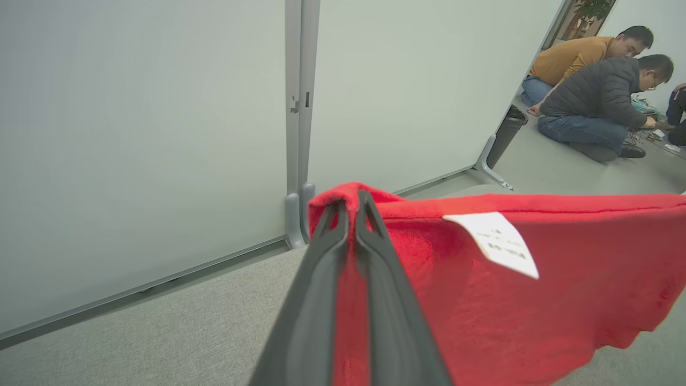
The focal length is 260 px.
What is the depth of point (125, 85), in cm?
36.0
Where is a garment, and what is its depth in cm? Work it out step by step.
Pixel: (594, 94)
Endpoints: (593, 116), (601, 60)
Span in the image = sqrt((601 - 593)^2 + (116 - 60)^2) = 57 px
Real span: about 31.3 cm
Distance from the camera = focal length * real span / span in the image = 260 * 31.3 / 57 = 142.8 cm
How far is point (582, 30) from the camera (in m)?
2.40
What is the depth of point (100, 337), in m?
0.27
